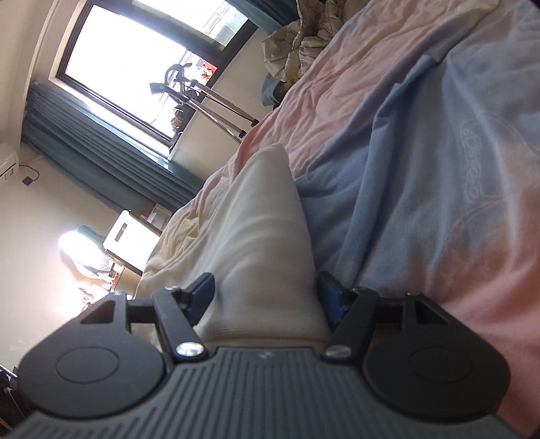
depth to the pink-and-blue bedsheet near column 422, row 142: 14.1 centimeters
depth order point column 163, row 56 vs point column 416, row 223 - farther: Point column 163, row 56
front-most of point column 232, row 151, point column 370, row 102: Point column 370, row 102
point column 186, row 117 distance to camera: 170.3 centimeters
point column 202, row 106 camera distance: 125.5 centimeters
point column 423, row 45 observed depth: 16.1 centimeters
